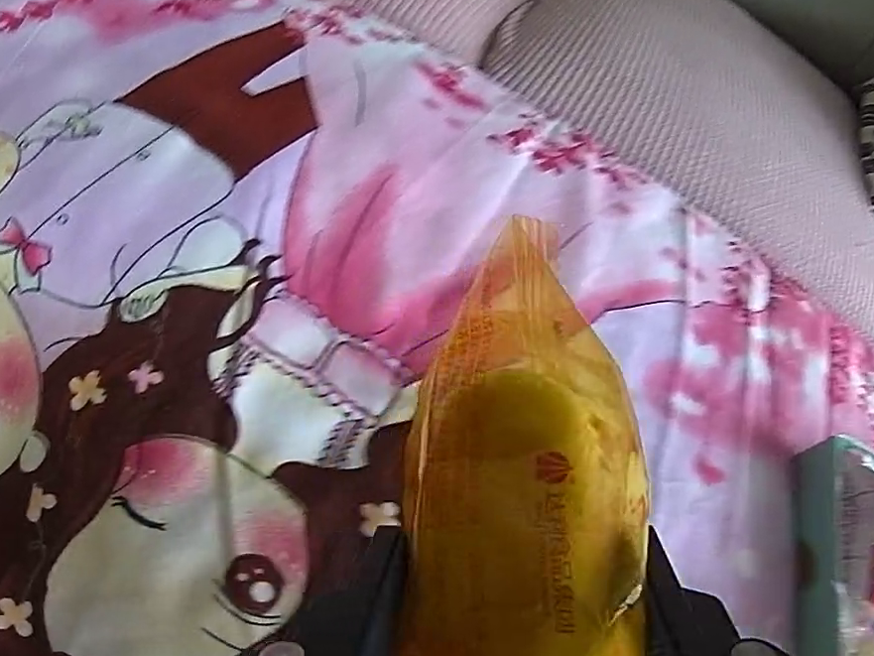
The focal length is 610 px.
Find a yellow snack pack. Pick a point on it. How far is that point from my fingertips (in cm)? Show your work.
Where the fingertips would meet: pixel (508, 547), depth ≈ 13.1 cm
Yellow snack pack: pixel (525, 504), depth ≈ 9.7 cm
Ahead = object depth - fingertip depth = 9.7 - 13.1 = -3.4 cm
Right of the fingertips ≈ 0.3 cm
Down from the fingertips ≈ -1.6 cm
Distance = sqrt(ahead^2 + right^2 + down^2) = sqrt((-3.4)^2 + 0.3^2 + (-1.6)^2) = 3.8 cm
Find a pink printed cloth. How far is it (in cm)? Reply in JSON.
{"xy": [84, 308], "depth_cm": 17.1}
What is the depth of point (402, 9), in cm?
36.8
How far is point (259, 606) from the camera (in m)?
0.166
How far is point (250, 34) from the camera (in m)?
0.259
